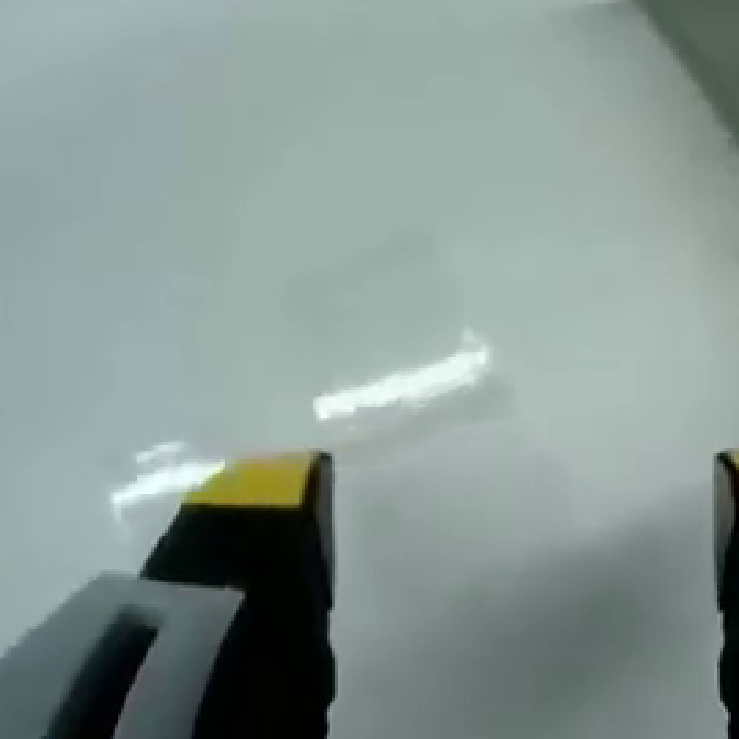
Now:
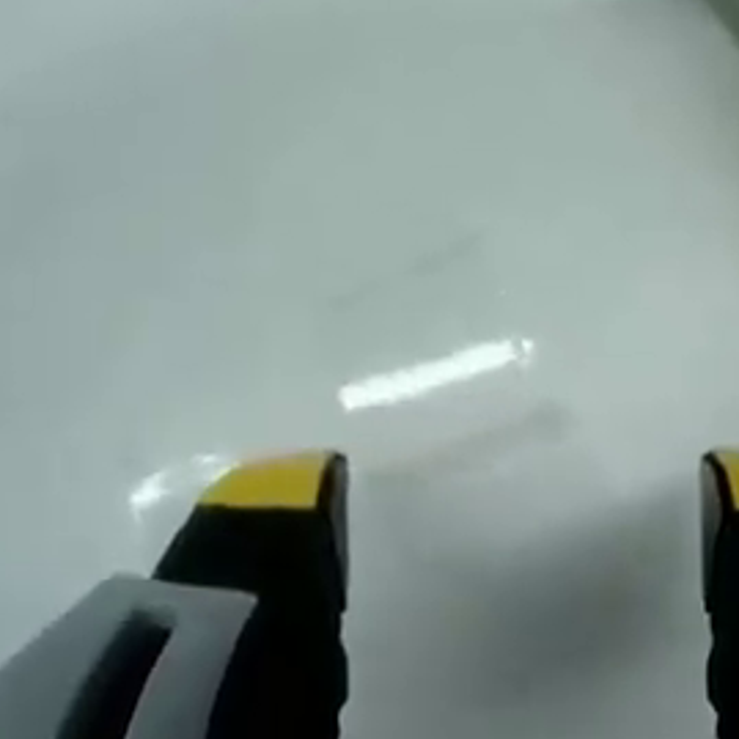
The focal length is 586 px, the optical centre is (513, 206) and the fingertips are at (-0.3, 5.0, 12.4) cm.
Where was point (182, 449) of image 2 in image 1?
[161, 452]
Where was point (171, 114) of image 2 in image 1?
[148, 129]
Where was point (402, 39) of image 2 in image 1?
[367, 57]
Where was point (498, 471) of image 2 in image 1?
[468, 471]
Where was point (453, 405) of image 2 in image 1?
[420, 407]
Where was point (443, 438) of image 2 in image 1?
[412, 439]
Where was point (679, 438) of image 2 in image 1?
[640, 440]
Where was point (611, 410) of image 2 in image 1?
[570, 412]
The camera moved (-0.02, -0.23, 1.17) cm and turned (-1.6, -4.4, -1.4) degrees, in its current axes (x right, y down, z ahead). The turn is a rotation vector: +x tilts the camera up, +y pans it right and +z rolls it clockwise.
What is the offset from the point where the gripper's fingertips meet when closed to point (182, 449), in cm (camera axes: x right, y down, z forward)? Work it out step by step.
Match in image 1: (161, 452)
Lens distortion: too large to triangulate
Estimated depth ~ 13.7 cm
Right of the camera ~ -9.4 cm
Down from the camera ~ 6.9 cm
Offset = (right, down, depth) - fingertips = (-9.4, 6.9, 13.7) - (-0.3, 5.0, 12.4) = (-9.1, 1.9, 1.3) cm
Between the fingers? no
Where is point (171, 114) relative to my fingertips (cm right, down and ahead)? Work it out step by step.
Match in image 1: (148, 129)
Lens distortion: too large to triangulate
Estimated depth ~ 19.0 cm
Right of the camera ~ -12.8 cm
Down from the camera ~ -3.5 cm
Offset = (right, down, depth) - fingertips = (-12.8, -3.5, 19.0) - (-0.3, 5.0, 12.4) = (-12.5, -8.5, 6.6) cm
Between the fingers? no
